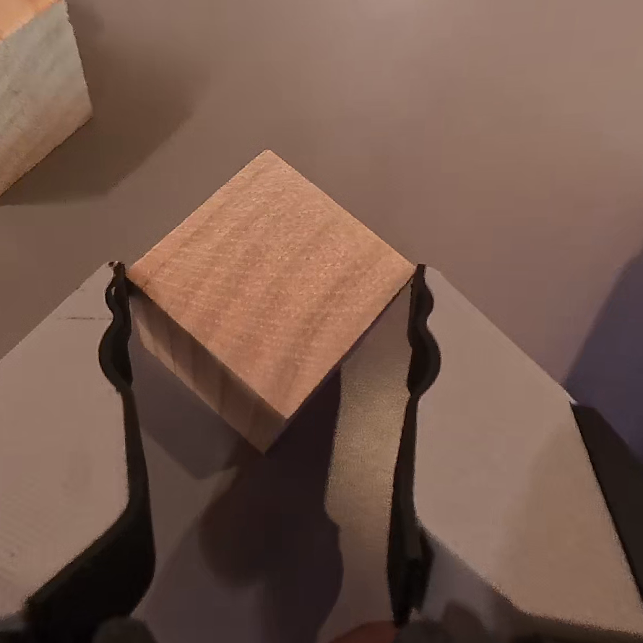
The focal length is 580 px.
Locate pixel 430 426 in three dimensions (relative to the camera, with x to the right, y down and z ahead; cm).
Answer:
(1.5, 1.6, 8.9)

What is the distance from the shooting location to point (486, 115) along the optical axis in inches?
9.38

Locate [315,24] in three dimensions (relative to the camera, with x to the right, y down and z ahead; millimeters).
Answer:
(-4, -121, 238)

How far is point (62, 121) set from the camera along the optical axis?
18.7 centimetres

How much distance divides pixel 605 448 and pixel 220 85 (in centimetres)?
18.7

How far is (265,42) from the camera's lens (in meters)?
0.23

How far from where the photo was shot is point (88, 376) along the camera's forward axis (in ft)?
0.30

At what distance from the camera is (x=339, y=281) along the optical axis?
141 millimetres

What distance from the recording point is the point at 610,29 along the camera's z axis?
27.1 centimetres

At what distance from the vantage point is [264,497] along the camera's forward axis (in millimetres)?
167

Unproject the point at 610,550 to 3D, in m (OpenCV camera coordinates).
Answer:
(0.034, 0.027, 0.072)

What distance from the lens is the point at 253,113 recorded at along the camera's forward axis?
216 mm

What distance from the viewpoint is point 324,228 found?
0.15 m
